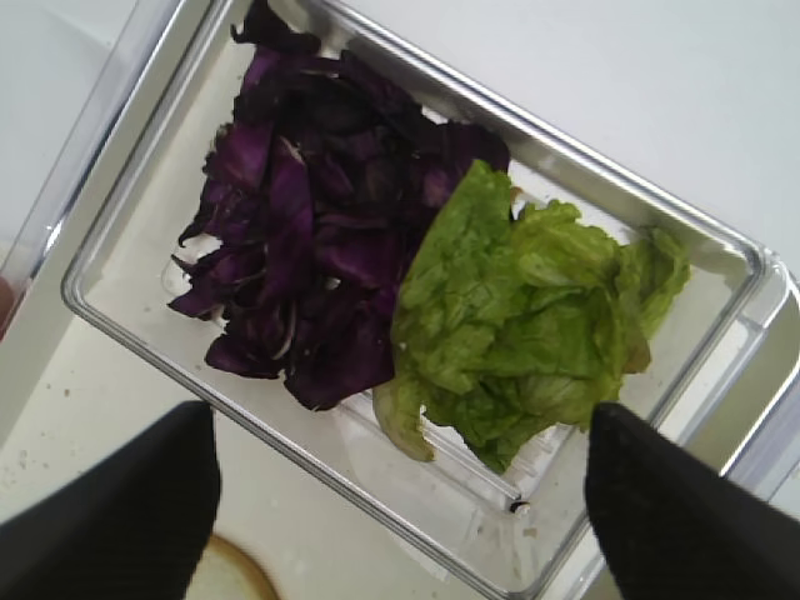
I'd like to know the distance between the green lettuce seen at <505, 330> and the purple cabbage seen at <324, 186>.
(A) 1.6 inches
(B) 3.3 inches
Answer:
B
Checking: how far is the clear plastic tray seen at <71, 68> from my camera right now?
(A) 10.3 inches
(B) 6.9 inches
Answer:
A
